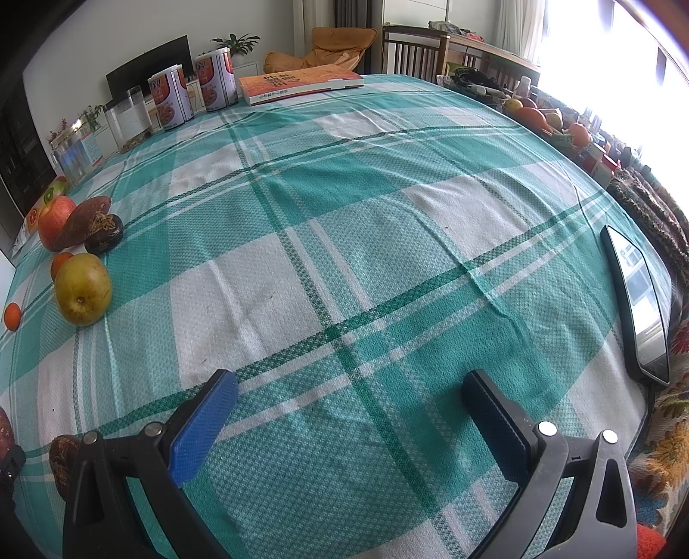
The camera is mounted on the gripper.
The depth of the surface at <230, 158> is 220 millimeters.
The depth of the surface at <427, 397> is 105 millimeters.
The depth of the surface at <371, 450> is 94 millimeters.
The depth of the surface at <301, 237> is 158 millimeters.
The depth of the surface at <507, 163> is 224 millimeters.
The depth of the surface at <555, 181> is 217 millimeters.
